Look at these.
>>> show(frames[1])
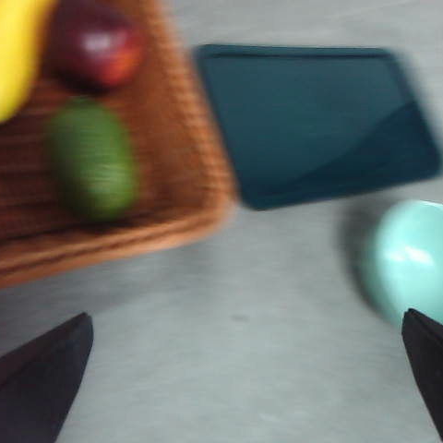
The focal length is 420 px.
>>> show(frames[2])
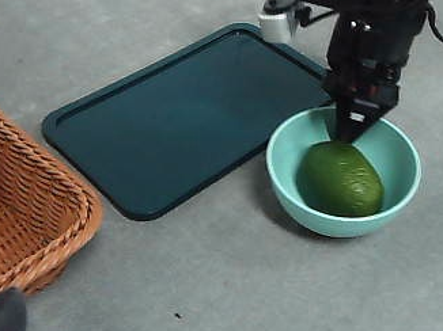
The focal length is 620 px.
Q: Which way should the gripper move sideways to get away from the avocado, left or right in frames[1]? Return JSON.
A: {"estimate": "right"}
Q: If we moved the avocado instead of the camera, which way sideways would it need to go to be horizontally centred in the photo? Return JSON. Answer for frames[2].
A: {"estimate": "left"}
